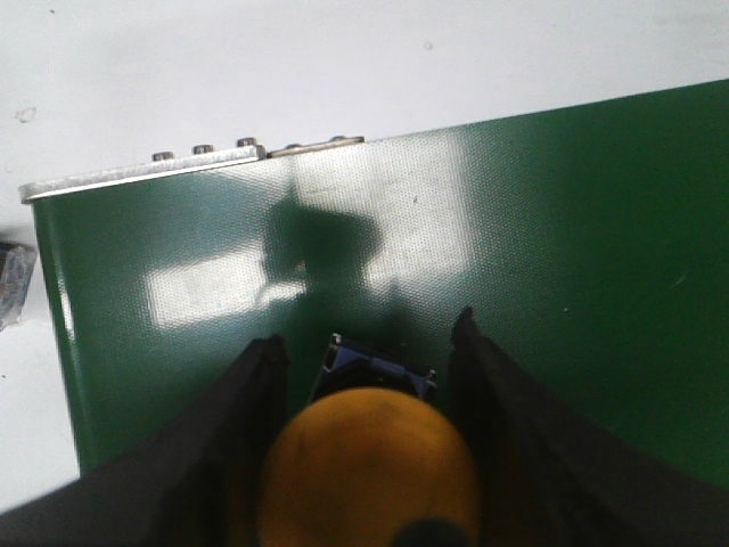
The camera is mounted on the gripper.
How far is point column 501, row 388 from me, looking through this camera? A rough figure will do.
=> 0.10 metres
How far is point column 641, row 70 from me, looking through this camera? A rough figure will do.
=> 0.26 metres
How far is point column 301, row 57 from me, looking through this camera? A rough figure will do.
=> 0.25 metres
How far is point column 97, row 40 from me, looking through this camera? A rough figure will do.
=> 0.25 metres
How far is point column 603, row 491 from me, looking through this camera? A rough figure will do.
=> 0.07 metres
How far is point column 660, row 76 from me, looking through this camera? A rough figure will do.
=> 0.26 metres
